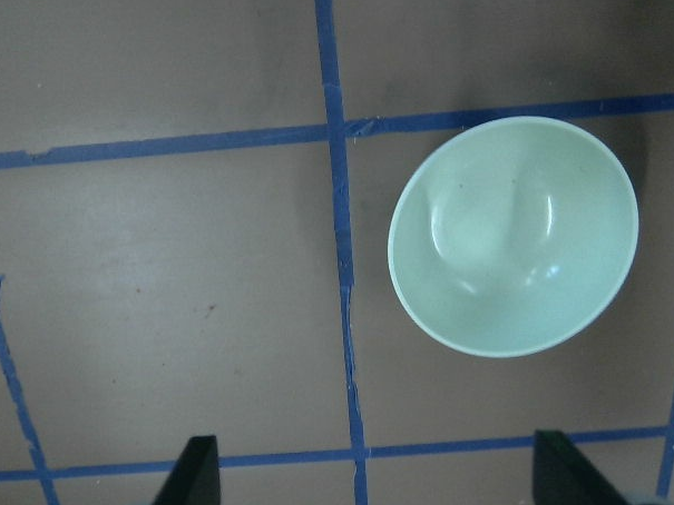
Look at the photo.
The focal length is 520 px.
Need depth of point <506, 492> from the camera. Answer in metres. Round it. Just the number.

0.41

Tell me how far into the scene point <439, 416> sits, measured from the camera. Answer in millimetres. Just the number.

387

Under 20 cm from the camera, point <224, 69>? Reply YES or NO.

NO

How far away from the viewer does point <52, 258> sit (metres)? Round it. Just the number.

0.34

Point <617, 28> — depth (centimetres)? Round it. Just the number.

30

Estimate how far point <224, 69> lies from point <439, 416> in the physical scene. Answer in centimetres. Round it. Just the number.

28

